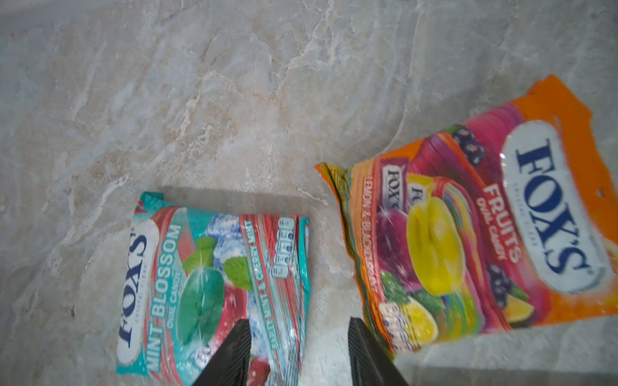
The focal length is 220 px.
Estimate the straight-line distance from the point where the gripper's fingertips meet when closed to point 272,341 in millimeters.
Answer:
73

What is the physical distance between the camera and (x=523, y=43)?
5.94 inches

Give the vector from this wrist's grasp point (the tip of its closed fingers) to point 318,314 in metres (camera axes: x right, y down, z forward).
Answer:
(0.017, 0.028, 0.076)

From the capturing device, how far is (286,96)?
0.177 meters

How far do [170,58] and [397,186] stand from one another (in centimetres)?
21.7

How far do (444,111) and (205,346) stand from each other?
23.1 centimetres

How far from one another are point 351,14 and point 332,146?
0.098 m

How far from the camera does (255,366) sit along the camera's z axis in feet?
0.500

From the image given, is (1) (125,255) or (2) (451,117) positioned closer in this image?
(2) (451,117)

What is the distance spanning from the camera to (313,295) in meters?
0.171

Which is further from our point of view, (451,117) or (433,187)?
(451,117)

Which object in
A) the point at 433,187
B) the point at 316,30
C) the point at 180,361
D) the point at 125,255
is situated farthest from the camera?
the point at 125,255

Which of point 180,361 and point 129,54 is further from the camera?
point 129,54

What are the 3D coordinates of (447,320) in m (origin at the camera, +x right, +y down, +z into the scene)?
(0.088, 0.062, 0.127)

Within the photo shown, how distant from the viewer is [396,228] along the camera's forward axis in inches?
5.05

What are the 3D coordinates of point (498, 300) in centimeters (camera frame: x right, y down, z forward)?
(11.7, 5.1, 12.7)

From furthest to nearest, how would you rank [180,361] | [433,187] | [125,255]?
[125,255] > [180,361] > [433,187]

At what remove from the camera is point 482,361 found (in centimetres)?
15.1

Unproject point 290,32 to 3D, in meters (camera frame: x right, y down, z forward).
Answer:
(-0.006, -0.134, 0.178)

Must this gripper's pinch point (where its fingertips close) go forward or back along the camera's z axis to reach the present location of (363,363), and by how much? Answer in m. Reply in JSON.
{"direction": "back", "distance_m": 0.021}

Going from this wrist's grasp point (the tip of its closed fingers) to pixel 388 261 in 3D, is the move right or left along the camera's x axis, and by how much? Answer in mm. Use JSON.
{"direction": "right", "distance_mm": 56}

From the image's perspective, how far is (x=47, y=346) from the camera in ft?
0.690

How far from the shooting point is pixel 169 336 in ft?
0.498

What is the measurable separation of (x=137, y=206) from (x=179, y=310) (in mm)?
87

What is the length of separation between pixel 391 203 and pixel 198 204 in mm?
153

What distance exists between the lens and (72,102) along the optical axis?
0.210 meters

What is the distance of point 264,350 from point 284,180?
0.385ft
